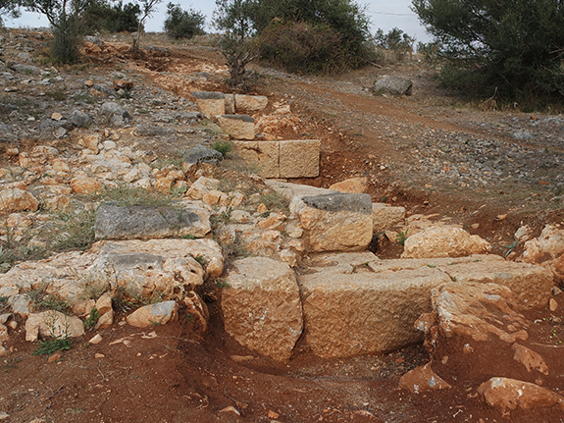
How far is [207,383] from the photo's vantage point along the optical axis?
2614mm

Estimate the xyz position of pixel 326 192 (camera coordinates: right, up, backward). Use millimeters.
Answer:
(478, 201, -5308)

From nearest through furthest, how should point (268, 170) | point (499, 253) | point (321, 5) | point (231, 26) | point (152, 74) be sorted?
point (499, 253) → point (268, 170) → point (152, 74) → point (231, 26) → point (321, 5)

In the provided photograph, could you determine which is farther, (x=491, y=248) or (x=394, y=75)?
(x=394, y=75)

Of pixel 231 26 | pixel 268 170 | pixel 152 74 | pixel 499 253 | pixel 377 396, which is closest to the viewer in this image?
pixel 377 396

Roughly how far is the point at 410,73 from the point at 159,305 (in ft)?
48.5

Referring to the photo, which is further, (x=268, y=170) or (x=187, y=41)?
(x=187, y=41)

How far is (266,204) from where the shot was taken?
520 centimetres

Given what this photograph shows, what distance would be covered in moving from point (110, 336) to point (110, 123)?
16.2 feet

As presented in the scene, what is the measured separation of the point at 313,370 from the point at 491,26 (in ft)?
42.5

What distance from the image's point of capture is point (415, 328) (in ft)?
11.8

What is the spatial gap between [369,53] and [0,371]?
1569cm

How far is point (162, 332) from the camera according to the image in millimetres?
2937

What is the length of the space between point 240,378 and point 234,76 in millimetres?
8706

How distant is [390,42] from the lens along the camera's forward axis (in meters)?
20.7

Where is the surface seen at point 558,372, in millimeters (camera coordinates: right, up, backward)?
(1489, -866, -2599)

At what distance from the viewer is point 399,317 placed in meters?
3.81

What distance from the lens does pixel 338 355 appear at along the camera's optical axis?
3851mm

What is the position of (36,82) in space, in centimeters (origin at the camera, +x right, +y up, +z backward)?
(-406, 214, -846)

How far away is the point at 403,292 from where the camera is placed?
3.76 metres

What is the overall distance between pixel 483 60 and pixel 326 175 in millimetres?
7947

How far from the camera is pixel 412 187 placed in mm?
7068
